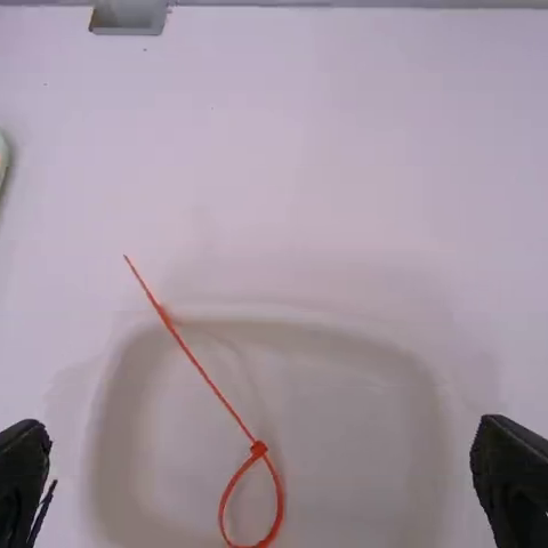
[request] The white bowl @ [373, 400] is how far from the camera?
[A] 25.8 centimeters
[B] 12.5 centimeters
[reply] A
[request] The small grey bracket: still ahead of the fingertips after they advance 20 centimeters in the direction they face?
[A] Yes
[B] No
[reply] A
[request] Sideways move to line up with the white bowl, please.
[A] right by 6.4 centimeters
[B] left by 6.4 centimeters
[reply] A
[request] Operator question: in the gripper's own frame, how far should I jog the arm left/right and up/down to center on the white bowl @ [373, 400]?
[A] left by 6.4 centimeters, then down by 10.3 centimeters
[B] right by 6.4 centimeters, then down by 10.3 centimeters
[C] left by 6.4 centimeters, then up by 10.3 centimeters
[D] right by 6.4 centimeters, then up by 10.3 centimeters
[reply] B
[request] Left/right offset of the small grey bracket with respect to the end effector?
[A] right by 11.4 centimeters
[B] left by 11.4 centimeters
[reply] B
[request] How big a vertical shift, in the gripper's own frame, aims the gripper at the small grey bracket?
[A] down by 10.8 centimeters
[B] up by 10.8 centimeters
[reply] B
